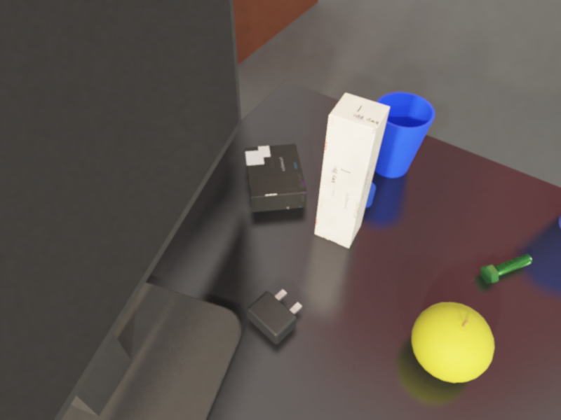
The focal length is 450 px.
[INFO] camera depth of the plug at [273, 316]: 45 cm
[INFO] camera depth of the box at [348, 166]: 44 cm
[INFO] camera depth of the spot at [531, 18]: 235 cm
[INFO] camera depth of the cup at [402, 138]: 55 cm
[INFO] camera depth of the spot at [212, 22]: 40 cm
